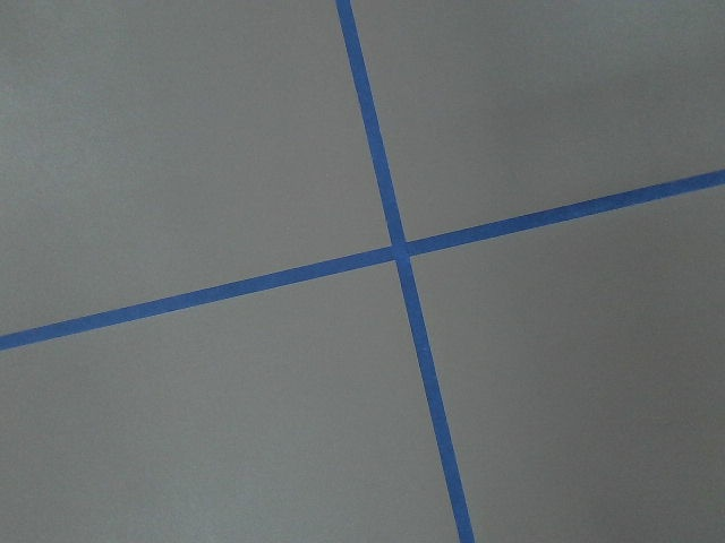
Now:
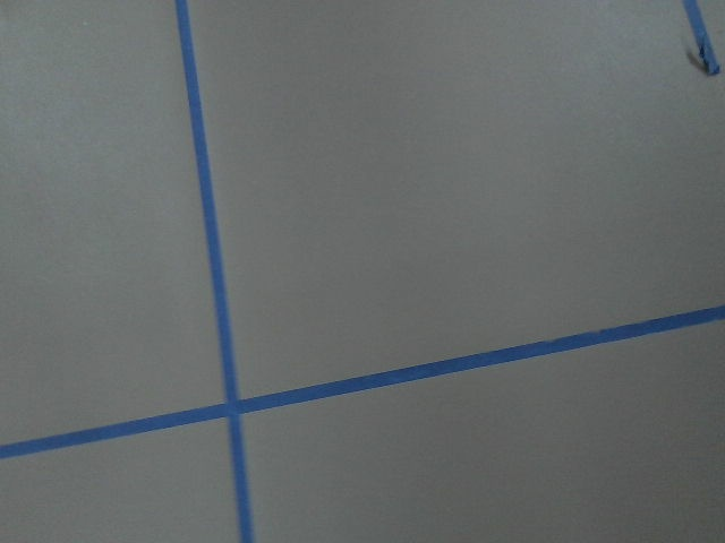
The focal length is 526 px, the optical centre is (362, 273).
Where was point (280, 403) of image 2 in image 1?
[452, 243]
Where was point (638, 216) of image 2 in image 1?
out of view
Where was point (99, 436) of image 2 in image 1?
[257, 286]
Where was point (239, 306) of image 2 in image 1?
[401, 141]
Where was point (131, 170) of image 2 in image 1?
out of view
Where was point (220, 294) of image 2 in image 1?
[378, 129]
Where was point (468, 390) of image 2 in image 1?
[657, 222]
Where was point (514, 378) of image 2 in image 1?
[707, 206]
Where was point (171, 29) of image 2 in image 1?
out of view
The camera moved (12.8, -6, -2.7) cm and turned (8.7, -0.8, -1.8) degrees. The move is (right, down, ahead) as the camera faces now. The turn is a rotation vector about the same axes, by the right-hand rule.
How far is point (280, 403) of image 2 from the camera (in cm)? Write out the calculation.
Same point in image 1: (452, 243)
Lens distortion: small
Corrected for the turn = (452, 243) rotated by (-8.7, 0.8, 1.8) degrees = (460, 326)
Disparity in x = 460 - 280 = 180 px
Pixels from centre = 460 - 362 = 98 px
Depth = (focal length · move right - pixels from centre · move ahead) / disparity = (526 · 12.8 - 98 · (-2.7)) / 180 = (6732.8 - (-264.6)) / 180 = 6997.4 / 180 = 38.9 cm
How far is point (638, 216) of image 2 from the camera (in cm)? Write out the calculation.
Same point in image 1: out of view, so can't triangulate
Depth by eye ≈ 38.9 cm
